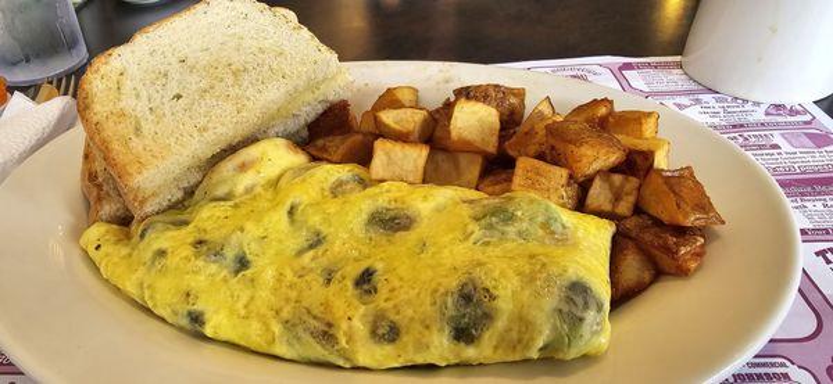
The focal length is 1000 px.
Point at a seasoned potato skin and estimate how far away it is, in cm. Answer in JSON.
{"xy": [667, 243], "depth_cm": 38.9}
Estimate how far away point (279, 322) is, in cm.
35.9
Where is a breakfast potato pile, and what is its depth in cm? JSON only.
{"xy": [539, 164], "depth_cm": 40.4}
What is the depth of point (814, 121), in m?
0.54
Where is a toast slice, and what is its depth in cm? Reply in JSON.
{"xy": [102, 190], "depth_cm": 44.6}
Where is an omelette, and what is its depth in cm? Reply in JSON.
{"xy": [364, 268], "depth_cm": 36.0}
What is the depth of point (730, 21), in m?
0.54
